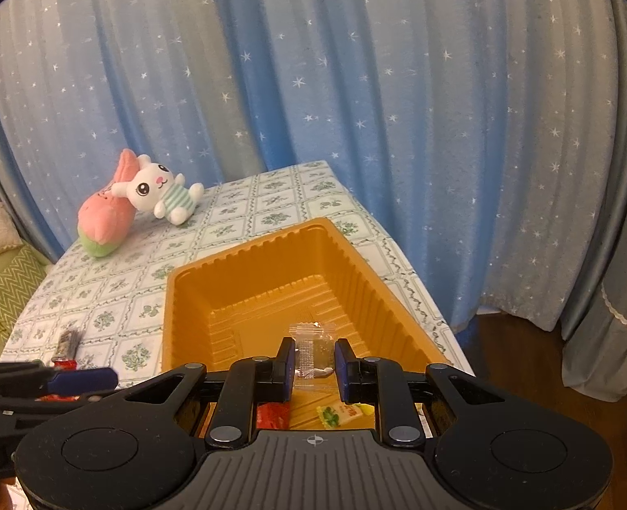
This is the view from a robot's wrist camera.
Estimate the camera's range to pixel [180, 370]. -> 8cm
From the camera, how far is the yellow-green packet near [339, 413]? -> 22cm
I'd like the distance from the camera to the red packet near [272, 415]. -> 22cm
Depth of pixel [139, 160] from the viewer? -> 58cm
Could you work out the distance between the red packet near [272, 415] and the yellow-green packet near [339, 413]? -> 5cm
